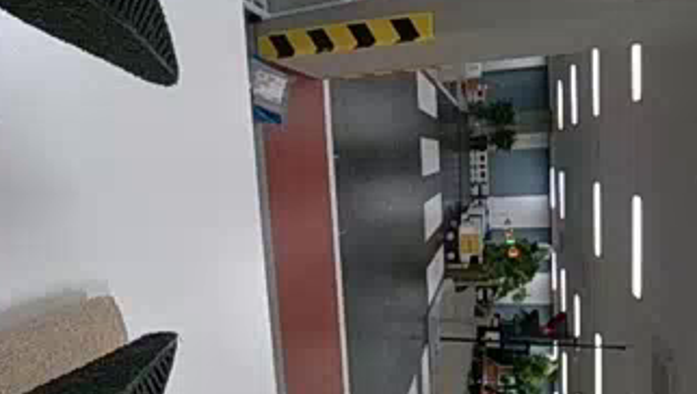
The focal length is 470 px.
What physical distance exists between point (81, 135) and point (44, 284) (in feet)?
0.31

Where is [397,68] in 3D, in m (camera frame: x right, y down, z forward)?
(0.277, -0.723, 2.643)

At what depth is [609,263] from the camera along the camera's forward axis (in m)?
7.07

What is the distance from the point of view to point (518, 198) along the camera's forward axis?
12010mm

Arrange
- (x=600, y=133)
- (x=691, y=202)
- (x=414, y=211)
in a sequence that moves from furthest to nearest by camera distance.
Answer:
1. (x=600, y=133)
2. (x=414, y=211)
3. (x=691, y=202)

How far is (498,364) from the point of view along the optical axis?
11.65 metres

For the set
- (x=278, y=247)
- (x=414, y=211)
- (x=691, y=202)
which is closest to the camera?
(x=278, y=247)

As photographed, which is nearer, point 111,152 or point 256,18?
point 111,152

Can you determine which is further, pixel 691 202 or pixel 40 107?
pixel 691 202

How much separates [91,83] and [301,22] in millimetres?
1919

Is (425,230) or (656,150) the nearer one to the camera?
(656,150)

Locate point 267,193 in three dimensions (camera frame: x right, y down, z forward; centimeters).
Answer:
(-40.5, -1.5, 238.5)

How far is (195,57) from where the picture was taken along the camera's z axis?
0.41 meters

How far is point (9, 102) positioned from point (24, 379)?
0.15 m

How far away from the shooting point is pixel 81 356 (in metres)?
0.27

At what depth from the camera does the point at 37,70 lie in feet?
0.91

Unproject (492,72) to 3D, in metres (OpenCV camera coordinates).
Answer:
(3.676, -3.168, 11.857)

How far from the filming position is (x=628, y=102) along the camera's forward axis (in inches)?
235.20

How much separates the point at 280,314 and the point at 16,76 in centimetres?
243.1

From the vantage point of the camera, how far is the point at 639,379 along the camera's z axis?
5.54m

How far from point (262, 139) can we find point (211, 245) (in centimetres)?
195.7

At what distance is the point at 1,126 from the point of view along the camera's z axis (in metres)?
0.26

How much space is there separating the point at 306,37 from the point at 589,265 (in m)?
8.16
